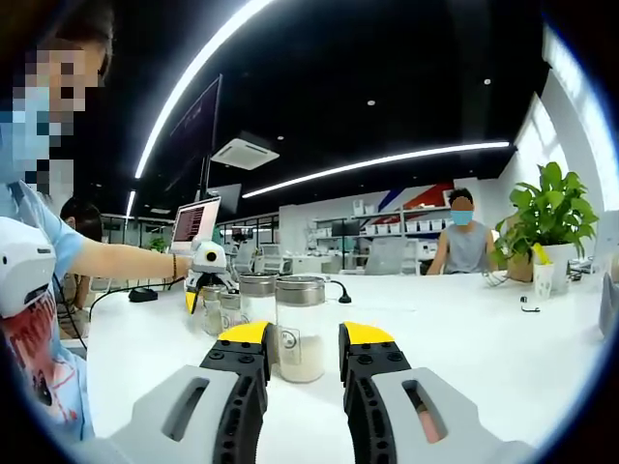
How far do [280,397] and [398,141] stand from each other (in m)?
3.874

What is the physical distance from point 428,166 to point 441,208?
104.7 centimetres

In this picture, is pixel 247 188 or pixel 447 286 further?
pixel 247 188

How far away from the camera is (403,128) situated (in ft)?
8.959

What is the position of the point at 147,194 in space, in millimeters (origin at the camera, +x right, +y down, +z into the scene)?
(-4553, -1032, 4399)

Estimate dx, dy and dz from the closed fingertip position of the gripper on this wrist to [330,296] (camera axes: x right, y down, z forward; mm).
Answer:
(61, 157, 511)

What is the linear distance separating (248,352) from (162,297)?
63.2 cm

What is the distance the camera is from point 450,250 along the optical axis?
133.6cm

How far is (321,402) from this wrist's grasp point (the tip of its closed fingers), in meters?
0.114

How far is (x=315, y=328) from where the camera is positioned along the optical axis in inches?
7.72

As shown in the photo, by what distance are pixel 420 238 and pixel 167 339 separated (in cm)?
521.0

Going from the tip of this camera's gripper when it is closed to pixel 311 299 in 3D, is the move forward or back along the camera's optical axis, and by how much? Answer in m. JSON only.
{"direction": "forward", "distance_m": 0.069}

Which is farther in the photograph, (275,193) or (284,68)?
(275,193)

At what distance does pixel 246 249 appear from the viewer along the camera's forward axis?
3264 mm

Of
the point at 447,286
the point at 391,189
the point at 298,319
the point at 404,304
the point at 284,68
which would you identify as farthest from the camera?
the point at 391,189

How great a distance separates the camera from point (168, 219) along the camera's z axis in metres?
4.710

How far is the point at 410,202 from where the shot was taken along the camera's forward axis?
15.886 ft

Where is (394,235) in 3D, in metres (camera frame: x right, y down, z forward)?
(2.222, 0.109, 4.955)

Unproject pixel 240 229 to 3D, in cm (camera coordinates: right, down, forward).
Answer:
(-179.6, -4.2, 520.9)

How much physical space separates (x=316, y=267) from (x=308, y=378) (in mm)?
3674

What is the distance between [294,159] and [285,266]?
2.128 metres

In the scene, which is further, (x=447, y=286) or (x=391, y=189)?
(x=391, y=189)

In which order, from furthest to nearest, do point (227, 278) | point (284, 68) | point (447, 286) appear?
point (284, 68), point (447, 286), point (227, 278)

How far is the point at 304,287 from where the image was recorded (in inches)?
7.70

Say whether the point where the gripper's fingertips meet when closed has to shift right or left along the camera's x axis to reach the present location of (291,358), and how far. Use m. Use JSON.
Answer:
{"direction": "left", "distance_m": 0.029}

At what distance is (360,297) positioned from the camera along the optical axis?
61.4 centimetres

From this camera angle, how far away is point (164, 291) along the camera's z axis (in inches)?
22.85
